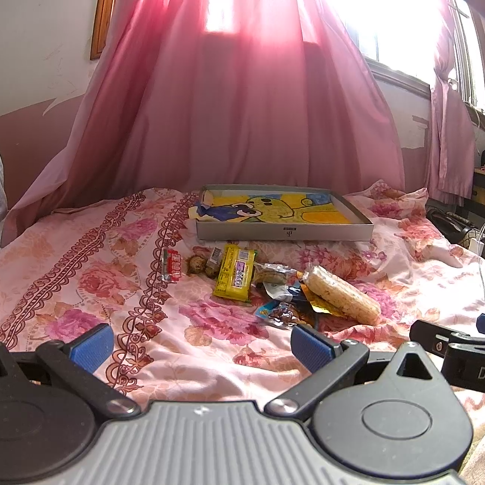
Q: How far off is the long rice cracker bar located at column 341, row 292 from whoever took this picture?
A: 14.2 in.
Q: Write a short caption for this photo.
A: A robot gripper faces a small pile of packaged items on a bed by a sunny window.
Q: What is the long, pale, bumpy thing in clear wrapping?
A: It looks like a puffed rice bar.
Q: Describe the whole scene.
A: A black and grey gripper with blue pads reaches toward a bed with a pink floral cover. A few wrapped items are gathered in the middle, in front of a shallow tray with a colourful cartoon picture in it. Bright light comes through a window behind pink fabric hangings.
